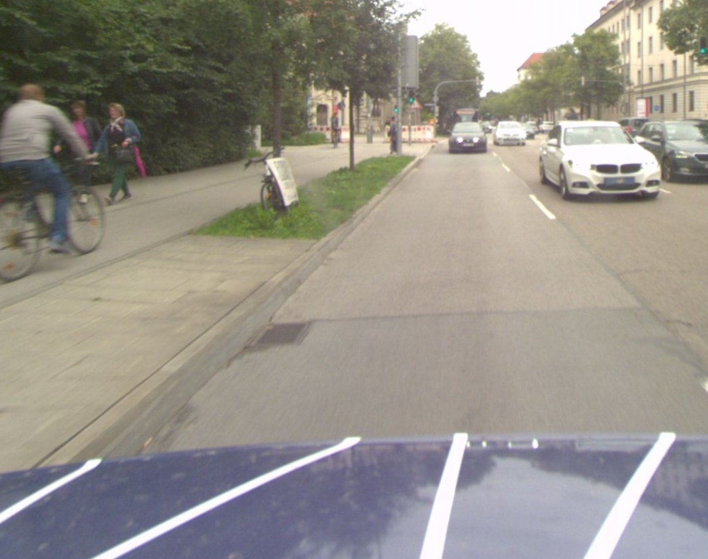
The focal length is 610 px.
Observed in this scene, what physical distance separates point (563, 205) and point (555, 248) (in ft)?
13.7

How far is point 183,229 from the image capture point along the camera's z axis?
30.5 ft

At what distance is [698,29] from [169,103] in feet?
94.5

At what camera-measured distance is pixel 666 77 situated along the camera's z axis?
68112mm

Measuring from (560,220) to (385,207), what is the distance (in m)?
3.49

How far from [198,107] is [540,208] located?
32.9 feet

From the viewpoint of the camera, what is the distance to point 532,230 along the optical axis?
9.71 m

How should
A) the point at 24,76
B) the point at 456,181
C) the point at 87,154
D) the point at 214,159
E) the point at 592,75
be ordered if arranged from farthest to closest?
the point at 592,75, the point at 214,159, the point at 456,181, the point at 24,76, the point at 87,154

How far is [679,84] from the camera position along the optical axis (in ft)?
210

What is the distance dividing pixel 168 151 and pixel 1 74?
4.81m

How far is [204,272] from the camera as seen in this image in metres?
6.94

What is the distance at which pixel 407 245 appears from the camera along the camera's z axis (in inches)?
342

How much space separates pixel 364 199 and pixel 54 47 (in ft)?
21.8

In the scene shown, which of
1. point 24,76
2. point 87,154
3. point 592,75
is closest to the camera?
point 87,154

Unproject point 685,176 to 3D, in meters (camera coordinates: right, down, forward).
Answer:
(7.84, -2.26, 13.29)

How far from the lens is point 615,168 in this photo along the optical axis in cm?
1121

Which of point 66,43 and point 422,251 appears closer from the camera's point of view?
point 422,251

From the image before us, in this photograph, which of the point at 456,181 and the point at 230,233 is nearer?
the point at 230,233

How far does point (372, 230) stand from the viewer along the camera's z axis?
390 inches

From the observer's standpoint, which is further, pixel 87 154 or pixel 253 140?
pixel 253 140

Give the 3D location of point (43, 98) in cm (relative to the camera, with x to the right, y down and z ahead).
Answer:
(-558, -337, 1189)

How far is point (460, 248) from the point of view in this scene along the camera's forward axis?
28.4 ft

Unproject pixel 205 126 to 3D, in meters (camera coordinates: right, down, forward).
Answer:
(-4.41, -4.64, 19.08)
